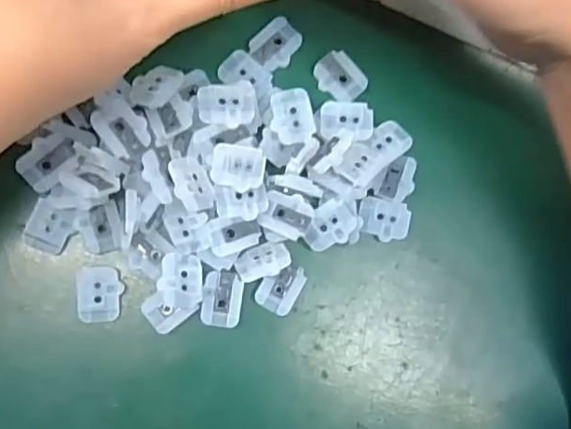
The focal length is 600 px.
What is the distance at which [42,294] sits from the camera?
233 millimetres

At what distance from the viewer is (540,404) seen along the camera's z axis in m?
0.26

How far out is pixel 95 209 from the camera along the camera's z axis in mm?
232

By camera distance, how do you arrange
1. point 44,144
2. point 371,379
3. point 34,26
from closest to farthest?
1. point 34,26
2. point 44,144
3. point 371,379

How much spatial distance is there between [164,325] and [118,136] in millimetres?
75

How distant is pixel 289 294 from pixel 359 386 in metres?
0.05

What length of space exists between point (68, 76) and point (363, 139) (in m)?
0.12

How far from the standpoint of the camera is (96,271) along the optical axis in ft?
0.76

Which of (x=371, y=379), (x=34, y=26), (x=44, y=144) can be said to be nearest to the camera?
(x=34, y=26)

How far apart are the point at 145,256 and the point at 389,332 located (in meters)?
0.11

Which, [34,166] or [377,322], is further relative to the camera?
[377,322]

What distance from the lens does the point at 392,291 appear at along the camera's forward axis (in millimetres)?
254

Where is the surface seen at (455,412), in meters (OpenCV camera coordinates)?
(0.071, 0.083, 0.252)

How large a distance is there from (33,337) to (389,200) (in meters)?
0.15

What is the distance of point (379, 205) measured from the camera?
0.25 metres

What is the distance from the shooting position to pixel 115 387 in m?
0.24

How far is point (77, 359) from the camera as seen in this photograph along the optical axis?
235 millimetres

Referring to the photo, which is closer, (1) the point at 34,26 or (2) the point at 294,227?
(1) the point at 34,26

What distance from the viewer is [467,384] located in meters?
0.25

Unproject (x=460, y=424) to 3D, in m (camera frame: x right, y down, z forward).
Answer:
(0.073, 0.088, 0.252)

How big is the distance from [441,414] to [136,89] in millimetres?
183

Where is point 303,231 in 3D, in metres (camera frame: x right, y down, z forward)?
(0.007, 0.007, 0.238)

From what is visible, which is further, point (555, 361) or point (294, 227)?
point (555, 361)
